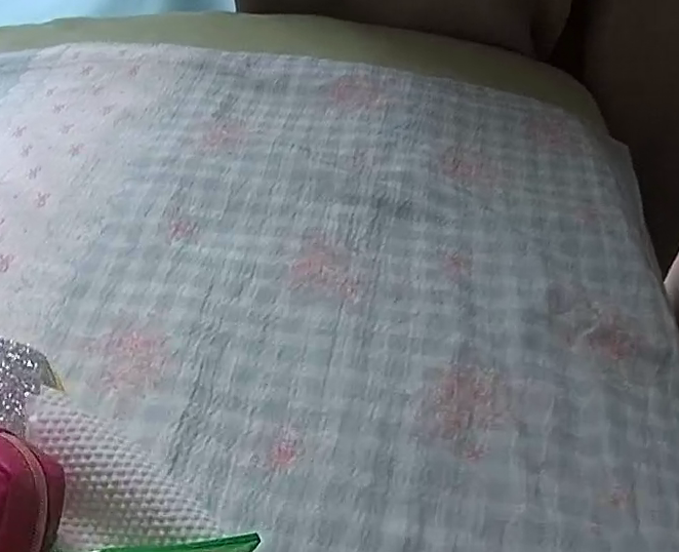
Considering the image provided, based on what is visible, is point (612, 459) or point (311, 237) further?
point (311, 237)

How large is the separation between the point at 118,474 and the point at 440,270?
8.03 inches

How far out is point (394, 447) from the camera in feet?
0.875

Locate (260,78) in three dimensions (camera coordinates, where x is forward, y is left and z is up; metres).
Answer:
(0.498, 0.057, 0.164)

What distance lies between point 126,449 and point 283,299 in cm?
12.5

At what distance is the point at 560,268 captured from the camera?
354 mm

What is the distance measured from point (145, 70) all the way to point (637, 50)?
46.4 centimetres

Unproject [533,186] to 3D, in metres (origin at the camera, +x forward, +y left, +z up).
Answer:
(0.411, -0.132, 0.065)

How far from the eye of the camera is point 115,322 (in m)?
0.315

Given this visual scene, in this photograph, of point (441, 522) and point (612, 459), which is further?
point (612, 459)

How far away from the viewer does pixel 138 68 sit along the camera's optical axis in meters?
0.512

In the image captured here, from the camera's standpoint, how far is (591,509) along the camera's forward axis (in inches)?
9.78

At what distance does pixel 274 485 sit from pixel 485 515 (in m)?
0.091

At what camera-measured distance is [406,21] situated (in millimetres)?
628

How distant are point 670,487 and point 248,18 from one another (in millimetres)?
550

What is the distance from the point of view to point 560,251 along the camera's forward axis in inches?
14.34

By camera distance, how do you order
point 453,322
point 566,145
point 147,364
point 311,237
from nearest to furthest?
point 147,364 → point 453,322 → point 311,237 → point 566,145

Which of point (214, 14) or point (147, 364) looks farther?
point (214, 14)

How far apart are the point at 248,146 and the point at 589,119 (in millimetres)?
283

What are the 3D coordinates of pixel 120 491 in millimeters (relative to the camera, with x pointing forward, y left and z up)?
(220, 83, -82)

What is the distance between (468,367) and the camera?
0.301 meters

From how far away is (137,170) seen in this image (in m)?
0.409

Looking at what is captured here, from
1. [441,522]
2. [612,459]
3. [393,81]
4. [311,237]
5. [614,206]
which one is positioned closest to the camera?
[441,522]
